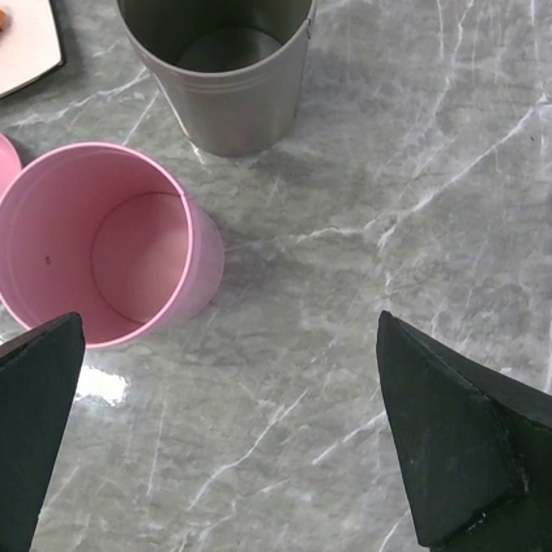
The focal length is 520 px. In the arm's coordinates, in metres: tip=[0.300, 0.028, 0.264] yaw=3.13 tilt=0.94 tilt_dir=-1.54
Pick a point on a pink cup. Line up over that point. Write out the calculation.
Pink cup: at (98, 244)
Going straight down, the gripper lands at: (262, 306)
Gap right in the picture ≈ -0.130 m
Gap up in the picture ≈ 0.049 m
Picture right, in the arm's axes = (cos(yaw), sin(yaw)) = (cos(3.13), sin(3.13)) = (-1.000, 0.012)
Picture up, in the arm's axes = (-sin(yaw), cos(yaw)) = (-0.012, -1.000)
Move = gap right · picture right + gap up · picture up = -0.130 · (-1.000, 0.012) + 0.049 · (-0.012, -1.000) = (0.129, -0.051) m
Goal = tip + move = (0.300, 0.028) + (0.129, -0.051) = (0.429, -0.023) m
Length of the move = √(0.129² + (-0.051)²) = 0.139 m
Lined up before moving (within 0.02 m)? 0.139 ≥ 0.02, so no
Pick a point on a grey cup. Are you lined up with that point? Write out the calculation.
Grey cup: at (215, 43)
Going straight down, the gripper lands at: (262, 306)
Gap right in the picture ≈ -0.035 m
Gap up in the picture ≈ 0.208 m
Picture right, in the arm's axes = (cos(yaw), sin(yaw)) = (cos(3.13), sin(3.13)) = (-1.000, 0.012)
Picture up, in the arm's axes = (-sin(yaw), cos(yaw)) = (-0.012, -1.000)
Move = gap right · picture right + gap up · picture up = -0.035 · (-1.000, 0.012) + 0.208 · (-0.012, -1.000) = (0.033, -0.208) m
Goal = tip + move = (0.300, 0.028) + (0.033, -0.208) = (0.333, -0.180) m
Length of the move = √(0.033² + (-0.208)²) = 0.211 m
Lined up (within 0.02 m)? 0.211 ≥ 0.02, so no
